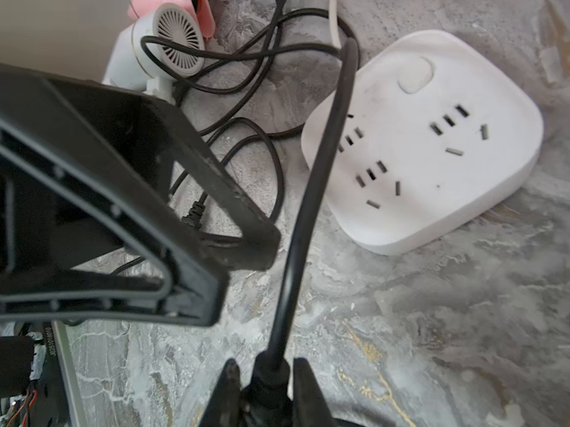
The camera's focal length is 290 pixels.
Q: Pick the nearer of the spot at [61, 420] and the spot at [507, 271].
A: For the spot at [61, 420] versus the spot at [507, 271], closer to the camera is the spot at [507, 271].
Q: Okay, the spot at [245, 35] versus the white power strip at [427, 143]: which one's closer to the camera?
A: In the comparison between the spot at [245, 35] and the white power strip at [427, 143], the closer to the camera is the white power strip at [427, 143].
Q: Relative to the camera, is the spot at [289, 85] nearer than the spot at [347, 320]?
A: nope
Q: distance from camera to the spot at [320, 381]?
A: Measured from the camera, the spot at [320, 381] is 6.7in away.
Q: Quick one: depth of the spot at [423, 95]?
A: The distance between the camera and the spot at [423, 95] comes out to 6.0in.
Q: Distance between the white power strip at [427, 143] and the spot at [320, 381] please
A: From the white power strip at [427, 143] to the spot at [320, 381] it is 5.3in.
